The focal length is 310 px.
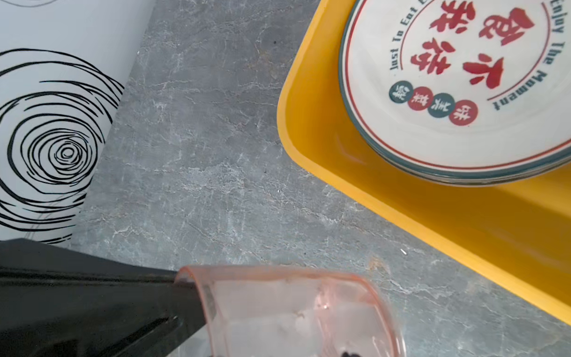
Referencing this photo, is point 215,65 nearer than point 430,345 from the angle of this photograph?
No

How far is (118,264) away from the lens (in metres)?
0.12

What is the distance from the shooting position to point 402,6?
0.887 feet

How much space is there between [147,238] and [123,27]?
0.36m

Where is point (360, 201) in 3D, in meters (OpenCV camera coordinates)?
(0.051, 0.015, 0.215)

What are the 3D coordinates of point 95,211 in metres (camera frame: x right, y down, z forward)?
(-0.311, 0.051, 0.505)

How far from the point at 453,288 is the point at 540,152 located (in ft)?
0.35

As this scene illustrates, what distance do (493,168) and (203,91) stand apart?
345 millimetres

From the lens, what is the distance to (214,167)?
0.39 meters

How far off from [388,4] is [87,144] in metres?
0.54

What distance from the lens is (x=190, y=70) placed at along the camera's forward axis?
445 millimetres

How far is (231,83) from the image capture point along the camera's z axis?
400 millimetres

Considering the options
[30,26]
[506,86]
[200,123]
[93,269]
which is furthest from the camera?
[30,26]

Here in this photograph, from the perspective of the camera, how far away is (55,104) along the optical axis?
51.4 cm

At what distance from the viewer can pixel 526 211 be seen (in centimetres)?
22.2

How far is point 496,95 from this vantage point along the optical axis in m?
0.22

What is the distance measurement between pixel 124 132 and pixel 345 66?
38.5 cm

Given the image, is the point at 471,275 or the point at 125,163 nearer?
the point at 471,275

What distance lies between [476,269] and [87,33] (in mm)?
613

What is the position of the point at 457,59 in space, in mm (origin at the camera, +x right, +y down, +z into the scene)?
(130, -84, 242)

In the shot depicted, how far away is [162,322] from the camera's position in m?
0.13

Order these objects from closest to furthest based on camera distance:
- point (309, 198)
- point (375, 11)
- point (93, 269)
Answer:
point (93, 269)
point (375, 11)
point (309, 198)

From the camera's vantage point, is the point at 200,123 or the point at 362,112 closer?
the point at 362,112
